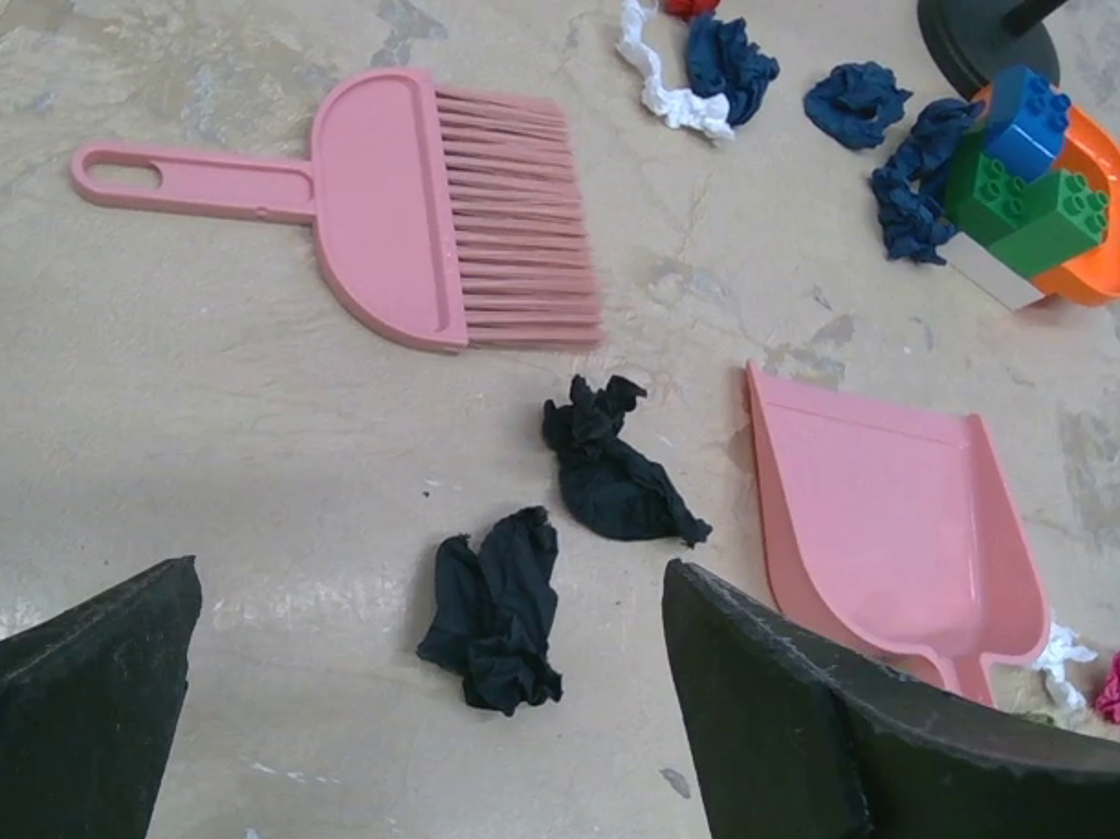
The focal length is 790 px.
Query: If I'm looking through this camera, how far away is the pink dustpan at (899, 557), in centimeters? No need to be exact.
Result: 35 centimeters.
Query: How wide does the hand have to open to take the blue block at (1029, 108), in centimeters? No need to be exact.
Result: 4 centimeters.
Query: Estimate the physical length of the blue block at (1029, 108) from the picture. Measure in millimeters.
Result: 54 millimeters.
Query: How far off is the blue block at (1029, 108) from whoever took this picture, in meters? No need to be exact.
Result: 0.40 meters.
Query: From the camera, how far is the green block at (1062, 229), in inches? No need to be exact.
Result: 15 inches.
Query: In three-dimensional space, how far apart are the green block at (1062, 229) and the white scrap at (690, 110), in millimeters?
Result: 197 millimeters.
